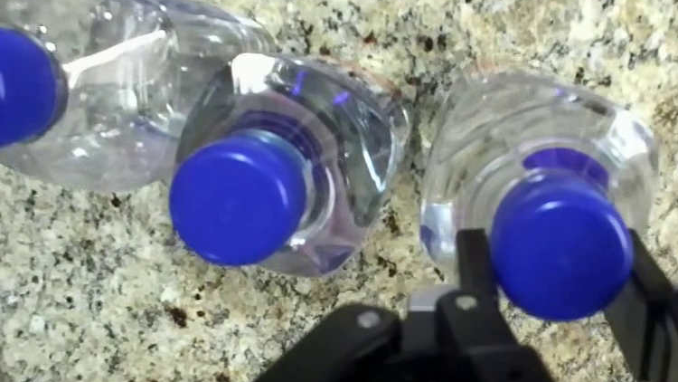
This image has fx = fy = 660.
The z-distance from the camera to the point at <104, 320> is 37.2cm.
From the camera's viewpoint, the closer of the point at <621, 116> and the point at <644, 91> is the point at <621, 116>.
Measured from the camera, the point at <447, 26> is 31.6cm away.
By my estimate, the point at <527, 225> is 13.5cm from the camera.
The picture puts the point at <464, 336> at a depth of 10.9cm.
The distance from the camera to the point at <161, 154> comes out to 21.4cm.
